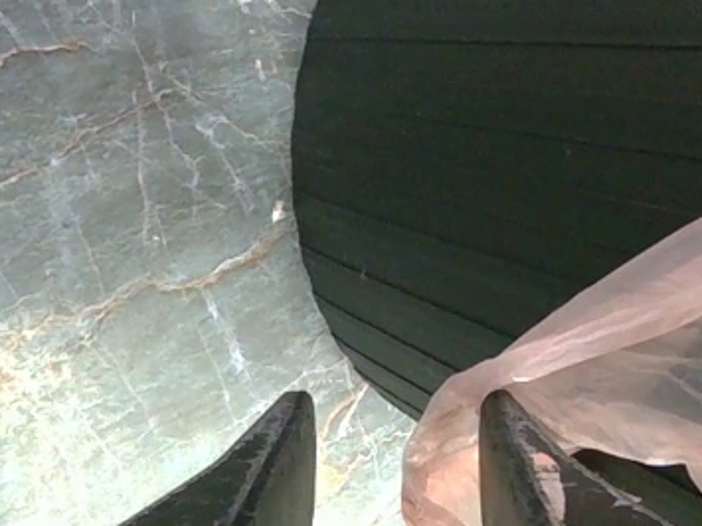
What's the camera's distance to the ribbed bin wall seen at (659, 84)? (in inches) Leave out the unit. 4.7
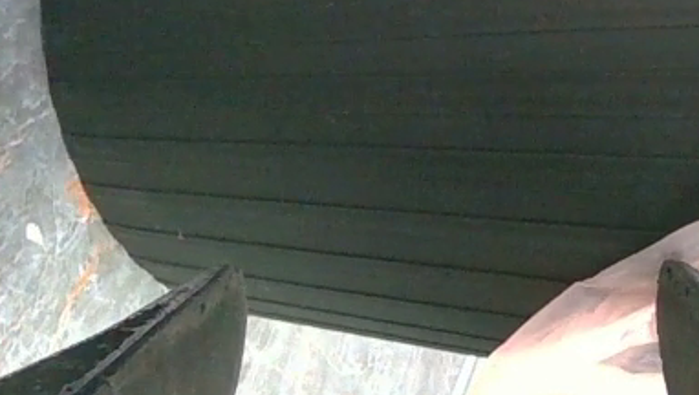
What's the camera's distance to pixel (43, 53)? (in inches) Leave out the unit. 8.1
